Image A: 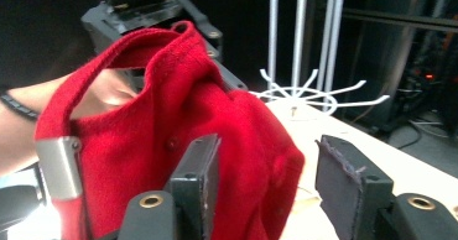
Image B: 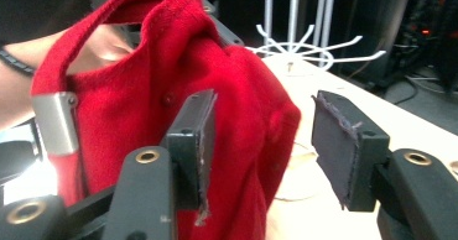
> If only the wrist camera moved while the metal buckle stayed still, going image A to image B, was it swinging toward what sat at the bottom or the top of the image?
the bottom
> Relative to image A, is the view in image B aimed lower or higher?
lower
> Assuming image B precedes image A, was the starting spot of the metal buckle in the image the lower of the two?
no
